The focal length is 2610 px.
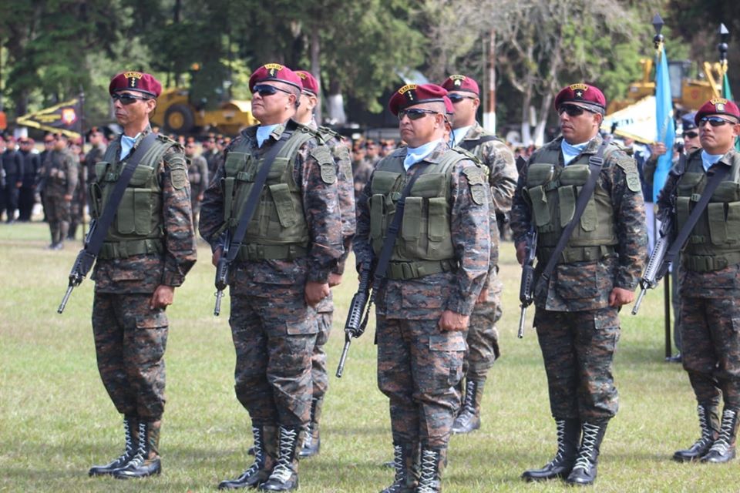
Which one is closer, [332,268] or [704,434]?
[332,268]

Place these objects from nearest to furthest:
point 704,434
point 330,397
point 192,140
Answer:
point 704,434 < point 330,397 < point 192,140

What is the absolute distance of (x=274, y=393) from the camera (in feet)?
47.4

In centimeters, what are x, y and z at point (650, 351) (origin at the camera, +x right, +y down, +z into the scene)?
(286, 107, 2655)

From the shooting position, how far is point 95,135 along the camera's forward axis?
49344mm

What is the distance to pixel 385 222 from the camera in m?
13.9

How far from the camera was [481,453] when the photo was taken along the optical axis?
56.3ft

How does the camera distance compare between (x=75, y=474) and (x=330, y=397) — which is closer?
(x=75, y=474)

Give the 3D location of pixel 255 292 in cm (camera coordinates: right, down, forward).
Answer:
(-63, 25, 1431)

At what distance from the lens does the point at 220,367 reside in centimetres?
2381

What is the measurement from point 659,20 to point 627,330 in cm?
636

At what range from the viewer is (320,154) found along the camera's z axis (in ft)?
47.1

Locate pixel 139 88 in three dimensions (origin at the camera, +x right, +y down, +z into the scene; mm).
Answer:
(-1345, -918, 15180)

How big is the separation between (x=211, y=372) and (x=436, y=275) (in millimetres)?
9758

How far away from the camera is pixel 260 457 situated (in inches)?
581

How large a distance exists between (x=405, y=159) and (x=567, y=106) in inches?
61.5

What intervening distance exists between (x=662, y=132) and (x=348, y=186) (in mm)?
11717

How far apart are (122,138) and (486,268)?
279 centimetres

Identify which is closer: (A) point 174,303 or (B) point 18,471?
(B) point 18,471

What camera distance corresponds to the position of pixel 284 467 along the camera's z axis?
1449cm

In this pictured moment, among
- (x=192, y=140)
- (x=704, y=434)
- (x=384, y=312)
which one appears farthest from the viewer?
(x=192, y=140)

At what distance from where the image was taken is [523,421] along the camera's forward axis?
19.4 meters

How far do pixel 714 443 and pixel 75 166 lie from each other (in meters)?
33.1
